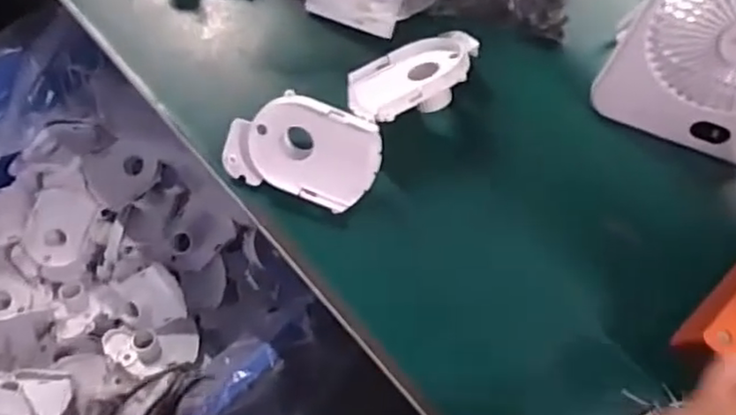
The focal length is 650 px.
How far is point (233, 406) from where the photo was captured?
0.584 meters

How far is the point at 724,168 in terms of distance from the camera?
476 millimetres

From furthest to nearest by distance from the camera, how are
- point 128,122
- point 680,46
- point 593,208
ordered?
point 128,122 → point 593,208 → point 680,46

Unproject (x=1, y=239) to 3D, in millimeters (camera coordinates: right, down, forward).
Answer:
(-409, 36, 729)

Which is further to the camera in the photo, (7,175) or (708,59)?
(7,175)

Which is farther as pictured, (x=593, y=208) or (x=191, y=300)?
(x=191, y=300)

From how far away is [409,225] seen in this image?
476mm

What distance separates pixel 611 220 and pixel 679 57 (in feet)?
0.383

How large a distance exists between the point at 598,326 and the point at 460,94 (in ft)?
0.622

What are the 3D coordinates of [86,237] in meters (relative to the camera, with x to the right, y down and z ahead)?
(-0.330, 0.035, 0.766)

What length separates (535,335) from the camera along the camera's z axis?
0.451 m

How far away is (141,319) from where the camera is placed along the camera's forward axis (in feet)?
2.465

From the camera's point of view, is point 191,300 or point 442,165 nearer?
point 442,165

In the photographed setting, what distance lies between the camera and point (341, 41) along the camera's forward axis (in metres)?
0.513

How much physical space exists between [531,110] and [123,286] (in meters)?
0.544

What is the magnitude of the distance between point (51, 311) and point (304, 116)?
490mm

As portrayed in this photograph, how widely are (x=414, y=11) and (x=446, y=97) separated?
0.066 metres

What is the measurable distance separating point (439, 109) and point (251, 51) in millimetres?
156

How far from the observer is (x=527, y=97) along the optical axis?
482 millimetres

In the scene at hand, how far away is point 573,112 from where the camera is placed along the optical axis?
478 mm

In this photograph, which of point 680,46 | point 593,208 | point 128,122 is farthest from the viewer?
point 128,122

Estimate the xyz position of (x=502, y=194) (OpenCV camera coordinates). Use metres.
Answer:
(0.098, -0.009, 0.477)

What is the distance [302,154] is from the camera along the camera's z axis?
45.7 cm
